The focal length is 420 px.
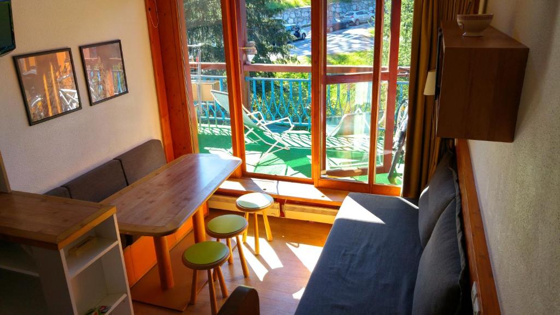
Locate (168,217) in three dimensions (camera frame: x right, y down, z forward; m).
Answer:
(-0.74, 0.40, 2.79)

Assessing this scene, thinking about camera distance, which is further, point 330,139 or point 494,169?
point 330,139

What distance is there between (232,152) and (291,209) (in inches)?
37.4

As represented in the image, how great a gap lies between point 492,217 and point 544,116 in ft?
2.28

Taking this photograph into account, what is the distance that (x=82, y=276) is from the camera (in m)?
2.20

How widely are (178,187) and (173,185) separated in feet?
0.21

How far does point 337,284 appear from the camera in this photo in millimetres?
2588

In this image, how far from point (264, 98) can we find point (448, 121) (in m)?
3.30

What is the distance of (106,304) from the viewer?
2240 mm

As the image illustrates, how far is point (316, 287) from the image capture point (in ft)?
8.42

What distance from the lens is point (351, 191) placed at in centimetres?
425

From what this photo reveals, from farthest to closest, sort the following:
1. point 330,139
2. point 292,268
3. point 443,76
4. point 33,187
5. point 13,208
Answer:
point 330,139 > point 292,268 > point 33,187 > point 13,208 > point 443,76

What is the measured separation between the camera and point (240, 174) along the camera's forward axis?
183 inches

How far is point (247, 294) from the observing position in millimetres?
1754

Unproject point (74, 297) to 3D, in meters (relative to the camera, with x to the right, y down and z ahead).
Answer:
(-1.02, 0.69, 2.09)

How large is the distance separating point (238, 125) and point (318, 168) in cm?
97

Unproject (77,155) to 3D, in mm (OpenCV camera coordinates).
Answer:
(-1606, -15, 3344)

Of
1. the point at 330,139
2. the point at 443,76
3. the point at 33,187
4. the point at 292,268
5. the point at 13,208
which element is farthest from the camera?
the point at 330,139

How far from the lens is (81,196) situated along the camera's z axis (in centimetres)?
318

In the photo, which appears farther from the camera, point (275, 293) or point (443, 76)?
point (275, 293)

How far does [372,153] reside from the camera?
4.06m

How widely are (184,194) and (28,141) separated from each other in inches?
43.8

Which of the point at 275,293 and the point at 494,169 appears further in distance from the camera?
the point at 275,293
